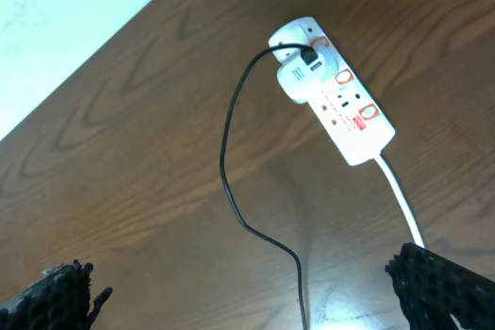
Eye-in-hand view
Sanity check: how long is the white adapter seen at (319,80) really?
20.9 centimetres.
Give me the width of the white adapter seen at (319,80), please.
6.6 centimetres.
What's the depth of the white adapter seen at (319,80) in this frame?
36.3 centimetres.
